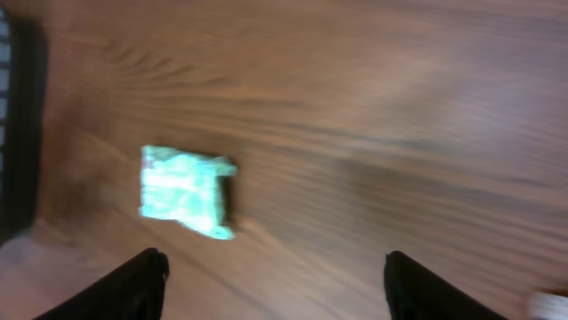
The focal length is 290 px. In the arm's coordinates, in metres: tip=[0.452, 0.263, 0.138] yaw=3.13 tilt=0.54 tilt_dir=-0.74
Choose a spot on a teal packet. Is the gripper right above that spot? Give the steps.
Teal packet: at (182, 174)
Where the gripper would land: (356, 189)
Gap right in the image ≈ -0.159 m
Gap up in the image ≈ 0.005 m
Image right, in the arm's axes = (cos(yaw), sin(yaw)) = (cos(3.13), sin(3.13)) = (-1.000, 0.012)
Image up, in the arm's axes = (-sin(yaw), cos(yaw)) = (-0.012, -1.000)
Move = gap right × image right + gap up × image up = -0.159 × (-1.000, 0.012) + 0.005 × (-0.012, -1.000) = (0.159, -0.007) m
New position = tip + move = (0.452, 0.263) + (0.159, -0.007) = (0.611, 0.256) m
Distance to move = √(0.159² + (-0.007)²) = 0.159 m
Lined up (within 0.02 m)? 0.159 ≥ 0.02, so no
